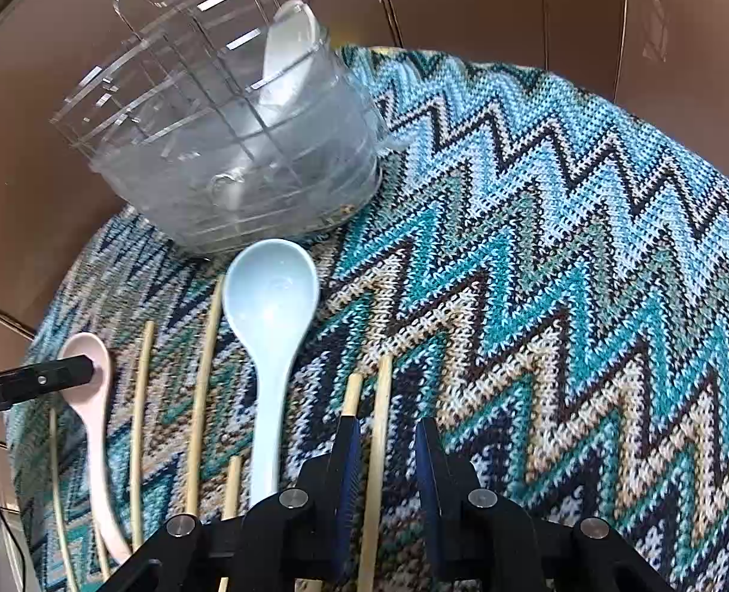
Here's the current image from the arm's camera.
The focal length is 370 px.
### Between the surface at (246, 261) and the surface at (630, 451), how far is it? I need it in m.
0.183 metres.

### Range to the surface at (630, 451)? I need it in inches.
3.9 inches.

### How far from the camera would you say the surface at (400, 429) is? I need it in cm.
13.3 centimetres.

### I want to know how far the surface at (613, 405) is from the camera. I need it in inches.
4.3 inches.

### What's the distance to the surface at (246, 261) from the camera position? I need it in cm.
17.1 centimetres.

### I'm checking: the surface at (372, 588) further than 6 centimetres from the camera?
Yes.

